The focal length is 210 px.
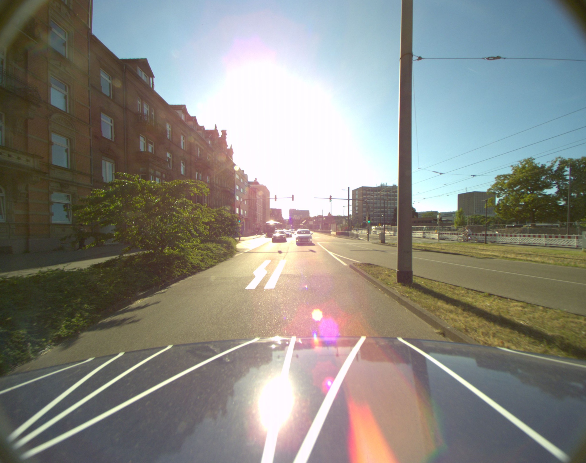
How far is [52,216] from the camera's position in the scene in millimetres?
12720

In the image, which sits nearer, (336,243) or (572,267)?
(572,267)

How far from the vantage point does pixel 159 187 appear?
23.9ft

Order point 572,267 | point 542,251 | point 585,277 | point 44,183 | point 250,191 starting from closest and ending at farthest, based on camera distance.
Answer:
point 585,277 < point 572,267 < point 44,183 < point 542,251 < point 250,191

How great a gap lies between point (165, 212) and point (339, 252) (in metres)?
9.35

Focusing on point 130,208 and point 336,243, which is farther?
point 336,243

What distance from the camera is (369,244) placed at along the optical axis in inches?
753

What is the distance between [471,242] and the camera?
2152 cm

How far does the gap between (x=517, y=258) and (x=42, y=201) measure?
27.2 meters

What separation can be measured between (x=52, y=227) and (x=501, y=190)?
94022 millimetres

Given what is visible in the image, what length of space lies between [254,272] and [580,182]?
78.7 metres

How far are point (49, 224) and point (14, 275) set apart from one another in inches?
311

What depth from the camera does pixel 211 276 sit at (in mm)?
7540

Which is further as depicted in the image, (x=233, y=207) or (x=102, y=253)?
(x=233, y=207)

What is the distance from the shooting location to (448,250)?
49.6 feet

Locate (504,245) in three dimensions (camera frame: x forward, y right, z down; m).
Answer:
(18.38, 18.75, 1.03)

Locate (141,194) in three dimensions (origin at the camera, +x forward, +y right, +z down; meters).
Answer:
(6.68, -4.96, -1.26)

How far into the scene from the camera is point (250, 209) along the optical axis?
217 ft

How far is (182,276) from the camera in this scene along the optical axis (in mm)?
6684

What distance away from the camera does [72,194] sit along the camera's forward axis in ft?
45.8

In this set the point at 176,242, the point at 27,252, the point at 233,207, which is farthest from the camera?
the point at 233,207

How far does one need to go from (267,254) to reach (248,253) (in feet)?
6.57

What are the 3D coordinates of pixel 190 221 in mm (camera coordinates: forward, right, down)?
(7885, -3994, -466)
